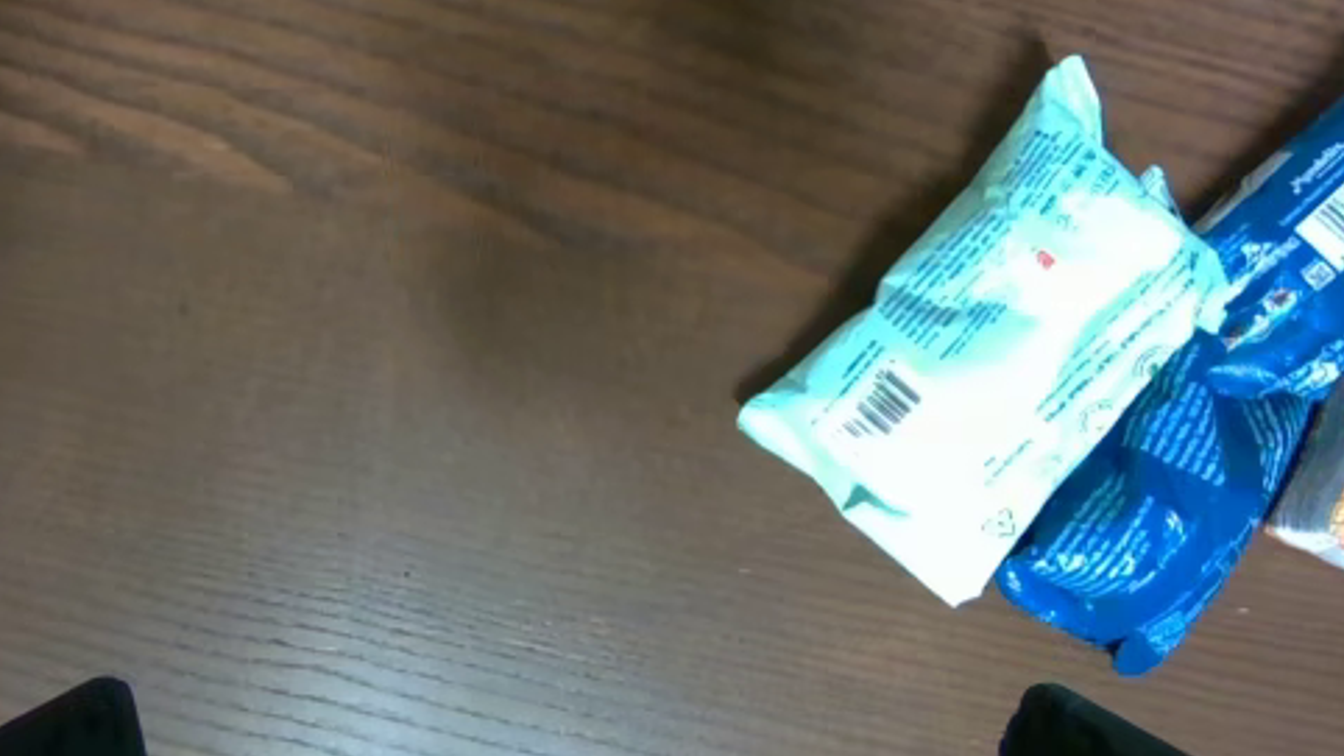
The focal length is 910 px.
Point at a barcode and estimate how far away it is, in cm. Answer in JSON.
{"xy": [890, 397], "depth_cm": 24.0}
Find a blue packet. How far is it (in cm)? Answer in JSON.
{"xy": [1139, 537], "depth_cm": 24.2}
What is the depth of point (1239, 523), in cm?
24.0
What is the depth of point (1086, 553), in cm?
24.5
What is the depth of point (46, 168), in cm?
25.6
